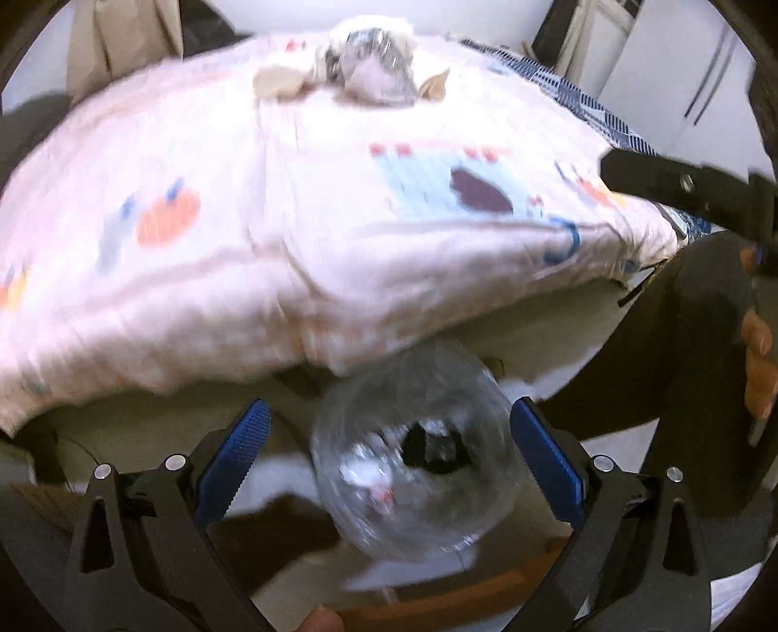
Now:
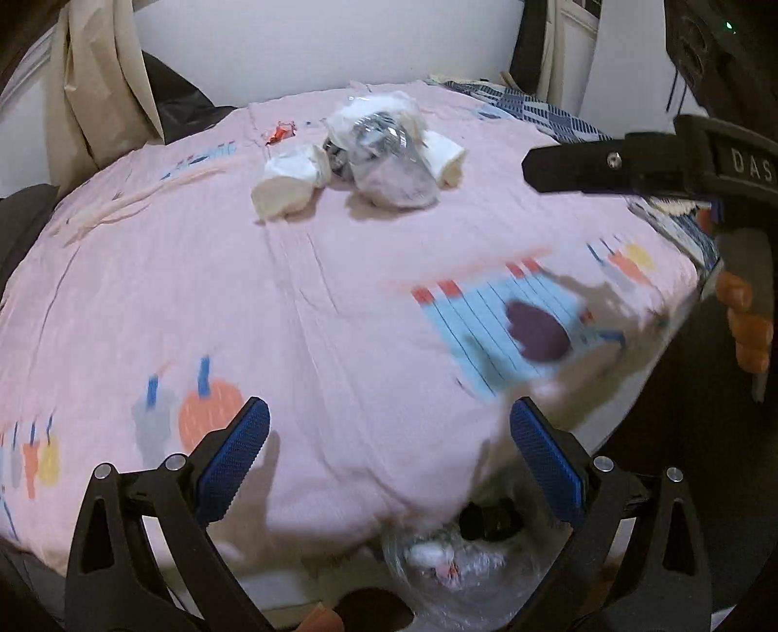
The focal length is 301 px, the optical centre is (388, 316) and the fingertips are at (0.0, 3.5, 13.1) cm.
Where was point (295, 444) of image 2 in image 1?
[229, 225]
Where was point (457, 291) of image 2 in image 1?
[410, 153]
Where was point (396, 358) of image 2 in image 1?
[340, 183]
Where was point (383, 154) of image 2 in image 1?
[369, 54]
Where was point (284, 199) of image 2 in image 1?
[279, 82]
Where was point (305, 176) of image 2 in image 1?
[301, 68]
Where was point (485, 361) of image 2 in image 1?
[420, 197]
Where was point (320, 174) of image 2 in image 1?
[314, 71]
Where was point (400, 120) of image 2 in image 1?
[390, 34]
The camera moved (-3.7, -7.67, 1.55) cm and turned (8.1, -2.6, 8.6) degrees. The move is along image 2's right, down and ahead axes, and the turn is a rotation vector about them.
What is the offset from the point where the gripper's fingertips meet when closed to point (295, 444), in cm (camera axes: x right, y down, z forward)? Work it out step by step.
Match in image 1: (229, 225)
Lens distortion: too large to triangulate
Depth by eye ≈ 13.1 cm
Right of the camera ≈ -4.5 cm
Down from the camera ≈ 6.2 cm
From the fingertips = (right, down, depth) - fingertips = (-4.5, 6.2, 13.1) - (0.0, 3.5, 13.1) = (-4.5, 2.7, 0.0) cm
Between the fingers? no
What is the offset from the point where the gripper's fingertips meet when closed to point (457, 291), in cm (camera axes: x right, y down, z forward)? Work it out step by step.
Match in image 1: (410, 153)
Lens distortion: too large to triangulate
Depth by eye ≈ 19.7 cm
Right of the camera = (x - centre x) * depth / focal length = (457 - 388) * 19.7 / 301 = 4.5 cm
Down from the camera = (y - centre y) * depth / focal length = (291 - 316) * 19.7 / 301 = -1.6 cm
From the fingertips = (right, down, depth) - fingertips = (4.5, -1.6, 19.7) - (0.0, 3.5, 13.1) = (4.5, -5.1, 6.6) cm
Between the fingers? no
